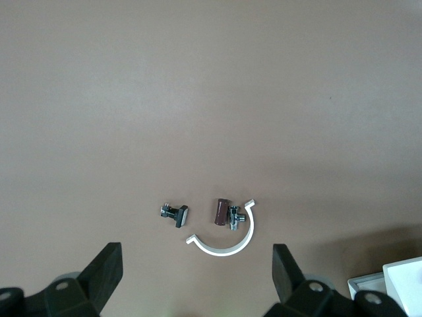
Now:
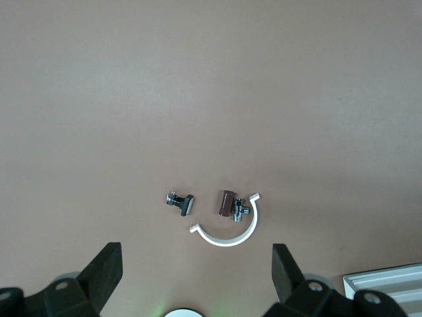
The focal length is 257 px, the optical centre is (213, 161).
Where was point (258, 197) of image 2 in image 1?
[253, 203]
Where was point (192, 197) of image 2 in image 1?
[187, 207]
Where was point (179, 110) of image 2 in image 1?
[166, 121]
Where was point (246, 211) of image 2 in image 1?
[242, 219]
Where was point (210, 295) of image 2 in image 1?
[212, 306]
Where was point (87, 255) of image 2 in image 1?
hidden
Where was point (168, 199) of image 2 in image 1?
[162, 211]
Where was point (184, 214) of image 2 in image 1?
[179, 226]
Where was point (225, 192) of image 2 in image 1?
[220, 200]
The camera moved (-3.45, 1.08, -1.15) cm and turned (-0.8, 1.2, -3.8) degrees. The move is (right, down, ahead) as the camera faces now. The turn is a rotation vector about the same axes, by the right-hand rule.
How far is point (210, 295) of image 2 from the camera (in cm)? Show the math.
In image 1: (212, 306)
Lens distortion: small
Without the rotation = (212, 306) rotated by (0.8, -1.2, 3.8) degrees = (197, 301)
Disparity in x = 197 - 210 = -13 px
Pixels from centre = 197 - 213 = -16 px
Depth = (focal length * move right - pixels from centre * move ahead) / disparity = (257 * (-3.45) - (-16) * (-1.15)) / (-13) = (-886.65 - 18.4) / (-13) = -905.05 / (-13) = 69.6 cm
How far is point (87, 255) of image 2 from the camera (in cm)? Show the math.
In image 1: hidden, so can't triangulate
Depth ≈ 69.3 cm
